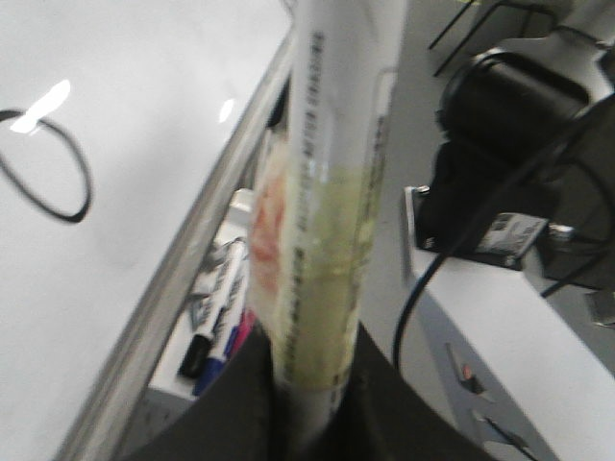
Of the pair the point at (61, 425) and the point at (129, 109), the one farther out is the point at (129, 109).
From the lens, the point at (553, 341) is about 402 millimetres away.
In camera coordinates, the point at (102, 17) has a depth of 230 millimetres.
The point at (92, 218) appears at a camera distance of 195 millimetres.
